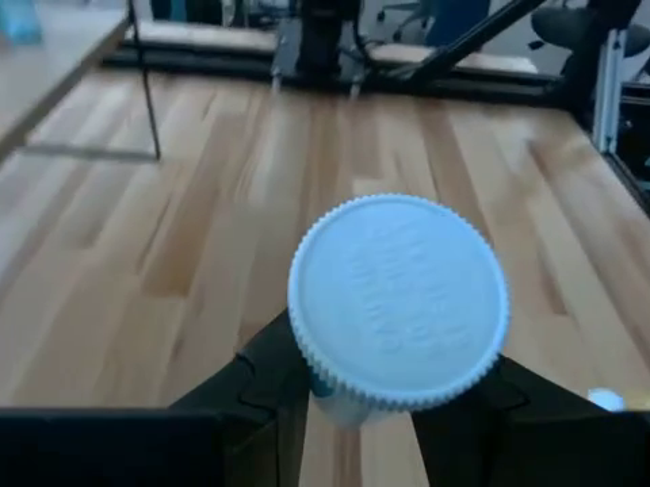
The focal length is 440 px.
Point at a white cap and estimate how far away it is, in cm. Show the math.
Position in the image: (398, 302)
Endpoints: (289, 303), (507, 303)
Size in pixels = 507 - 289 = 218 px
Physical size ≈ 3.3 cm
Distance from the camera = focal length * physical size / size in pixels = 440 * 3.3 / 218 = 6.7 cm
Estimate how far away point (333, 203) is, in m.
0.433
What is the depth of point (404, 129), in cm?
54.7
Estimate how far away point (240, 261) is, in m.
0.369
